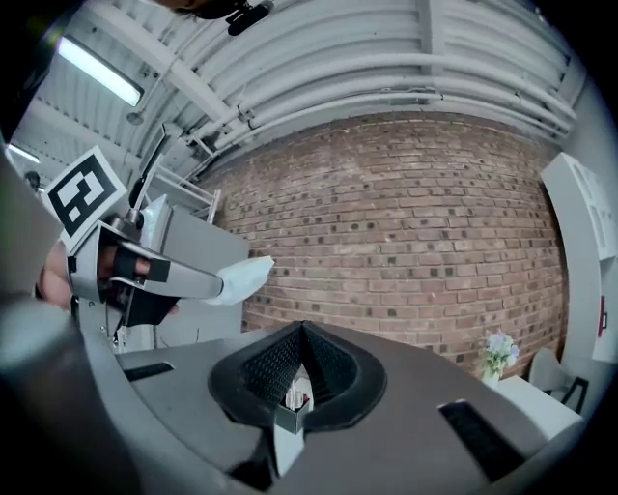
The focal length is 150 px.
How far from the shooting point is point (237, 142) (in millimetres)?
1117

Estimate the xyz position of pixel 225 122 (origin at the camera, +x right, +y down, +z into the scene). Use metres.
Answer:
(-0.682, -1.063, 0.913)

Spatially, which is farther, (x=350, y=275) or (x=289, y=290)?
(x=289, y=290)

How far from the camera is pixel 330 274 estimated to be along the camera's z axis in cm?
71.3

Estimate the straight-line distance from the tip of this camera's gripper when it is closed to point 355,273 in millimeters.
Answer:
614

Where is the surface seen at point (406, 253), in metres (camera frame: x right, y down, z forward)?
(0.456, 0.023, 0.599)

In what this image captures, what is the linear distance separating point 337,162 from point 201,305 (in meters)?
1.08

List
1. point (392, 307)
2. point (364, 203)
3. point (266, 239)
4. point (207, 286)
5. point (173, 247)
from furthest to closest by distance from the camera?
point (266, 239) > point (364, 203) > point (392, 307) > point (173, 247) > point (207, 286)

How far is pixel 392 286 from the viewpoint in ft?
1.94

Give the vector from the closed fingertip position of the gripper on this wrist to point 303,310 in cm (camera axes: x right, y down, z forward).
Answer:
(-0.8, 26.6, 61.4)

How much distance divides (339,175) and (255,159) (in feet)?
2.86

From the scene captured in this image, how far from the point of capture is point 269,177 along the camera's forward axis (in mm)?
1052

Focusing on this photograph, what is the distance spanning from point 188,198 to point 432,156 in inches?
69.53

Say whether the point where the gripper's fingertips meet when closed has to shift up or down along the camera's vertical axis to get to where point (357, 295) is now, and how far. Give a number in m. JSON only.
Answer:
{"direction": "down", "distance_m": 0.163}

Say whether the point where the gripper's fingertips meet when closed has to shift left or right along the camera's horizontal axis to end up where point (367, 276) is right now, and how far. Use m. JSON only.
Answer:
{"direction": "right", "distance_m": 0.288}

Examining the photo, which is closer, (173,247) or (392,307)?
(173,247)

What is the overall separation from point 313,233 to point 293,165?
1.878ft

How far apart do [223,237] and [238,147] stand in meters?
1.22

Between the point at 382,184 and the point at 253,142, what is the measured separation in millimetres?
1296

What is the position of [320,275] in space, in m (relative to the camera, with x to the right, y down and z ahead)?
(0.068, 0.133, 0.733)

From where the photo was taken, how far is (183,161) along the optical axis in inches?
53.36

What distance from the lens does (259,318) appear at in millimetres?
809

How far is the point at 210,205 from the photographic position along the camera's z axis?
1.13 metres

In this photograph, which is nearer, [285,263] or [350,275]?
[350,275]

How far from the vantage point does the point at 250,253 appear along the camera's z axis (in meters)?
0.94

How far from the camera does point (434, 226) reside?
568 mm

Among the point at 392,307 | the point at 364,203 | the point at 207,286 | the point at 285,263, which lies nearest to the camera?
the point at 207,286
